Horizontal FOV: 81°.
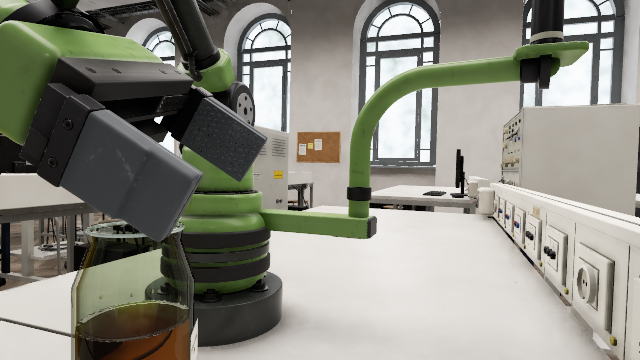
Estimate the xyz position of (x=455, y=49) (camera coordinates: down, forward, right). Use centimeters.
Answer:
(-223.1, 642.6, 231.6)

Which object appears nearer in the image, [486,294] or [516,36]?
[486,294]

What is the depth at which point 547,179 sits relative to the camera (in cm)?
174.0

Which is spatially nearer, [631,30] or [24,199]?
[24,199]

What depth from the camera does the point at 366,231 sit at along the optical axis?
0.449 m

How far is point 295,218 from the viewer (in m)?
0.480

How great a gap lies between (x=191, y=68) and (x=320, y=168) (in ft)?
22.528

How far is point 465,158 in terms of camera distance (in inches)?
252.50

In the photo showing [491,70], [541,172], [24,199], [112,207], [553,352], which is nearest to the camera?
[112,207]

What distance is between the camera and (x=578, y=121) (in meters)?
1.694

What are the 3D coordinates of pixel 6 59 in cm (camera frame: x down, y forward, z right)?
(-5.4, 16.9, -14.1)

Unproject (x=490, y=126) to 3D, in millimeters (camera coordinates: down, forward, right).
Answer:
(-893, 6272, 2845)

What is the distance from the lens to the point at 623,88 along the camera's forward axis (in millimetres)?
6028

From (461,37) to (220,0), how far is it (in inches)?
190.10

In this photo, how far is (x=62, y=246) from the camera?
140.78 inches

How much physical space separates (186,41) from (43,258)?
358.1 centimetres

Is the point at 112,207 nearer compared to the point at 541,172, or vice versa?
the point at 112,207

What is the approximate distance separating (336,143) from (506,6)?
3.620 meters

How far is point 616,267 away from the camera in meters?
0.414

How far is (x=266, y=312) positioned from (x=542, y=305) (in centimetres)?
42.9

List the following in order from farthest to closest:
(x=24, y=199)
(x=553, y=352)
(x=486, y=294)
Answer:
(x=24, y=199) > (x=486, y=294) > (x=553, y=352)

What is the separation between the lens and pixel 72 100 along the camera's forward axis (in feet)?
0.507

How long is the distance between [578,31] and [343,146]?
566.5 cm
